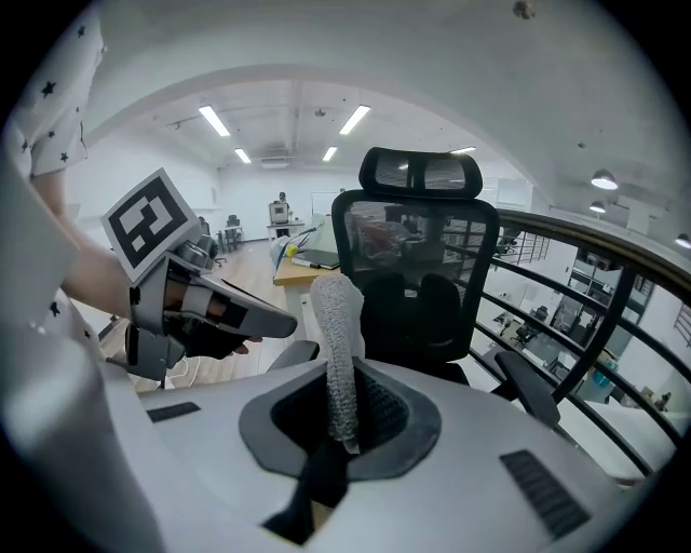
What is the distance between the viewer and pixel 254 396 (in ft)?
0.170

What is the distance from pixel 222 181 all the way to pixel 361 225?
251.73 inches

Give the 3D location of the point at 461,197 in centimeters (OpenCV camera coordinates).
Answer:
(33.3, -24.2, 39.3)

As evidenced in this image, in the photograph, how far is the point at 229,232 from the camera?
168.89 inches

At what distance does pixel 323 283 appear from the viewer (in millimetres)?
119

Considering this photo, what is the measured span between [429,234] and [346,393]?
18.83 inches

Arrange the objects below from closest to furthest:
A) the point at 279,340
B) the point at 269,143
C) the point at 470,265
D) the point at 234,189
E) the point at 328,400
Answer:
the point at 328,400, the point at 470,265, the point at 279,340, the point at 269,143, the point at 234,189

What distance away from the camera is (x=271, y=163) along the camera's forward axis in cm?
436.3

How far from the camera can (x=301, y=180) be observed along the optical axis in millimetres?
4939

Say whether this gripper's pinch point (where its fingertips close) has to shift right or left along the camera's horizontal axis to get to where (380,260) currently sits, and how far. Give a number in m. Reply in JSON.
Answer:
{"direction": "right", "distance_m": 0.102}

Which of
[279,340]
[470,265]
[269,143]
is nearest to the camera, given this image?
[470,265]

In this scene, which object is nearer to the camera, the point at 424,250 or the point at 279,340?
the point at 424,250

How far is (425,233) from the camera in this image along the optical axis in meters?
0.444

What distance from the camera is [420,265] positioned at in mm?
458

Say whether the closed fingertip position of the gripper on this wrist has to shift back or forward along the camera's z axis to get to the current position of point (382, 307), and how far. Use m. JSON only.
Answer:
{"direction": "forward", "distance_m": 0.385}

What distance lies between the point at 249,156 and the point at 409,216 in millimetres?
5912

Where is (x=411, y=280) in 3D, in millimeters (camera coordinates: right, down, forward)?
(189, 4, 467)

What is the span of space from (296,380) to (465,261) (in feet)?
1.757

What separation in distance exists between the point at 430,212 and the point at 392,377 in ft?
1.600

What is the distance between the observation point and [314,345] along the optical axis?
1.278 ft

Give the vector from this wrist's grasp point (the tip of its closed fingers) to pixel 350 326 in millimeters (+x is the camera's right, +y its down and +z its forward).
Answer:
(8, -21, 0)

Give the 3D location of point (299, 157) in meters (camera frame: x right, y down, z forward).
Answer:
(-1.610, -4.001, 4.472)

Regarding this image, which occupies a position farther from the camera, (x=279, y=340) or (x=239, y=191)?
(x=239, y=191)

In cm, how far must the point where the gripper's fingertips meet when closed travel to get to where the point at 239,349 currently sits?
12.3

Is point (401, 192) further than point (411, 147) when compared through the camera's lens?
No

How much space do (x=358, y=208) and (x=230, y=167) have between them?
21.084 feet

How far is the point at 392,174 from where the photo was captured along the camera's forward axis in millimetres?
428
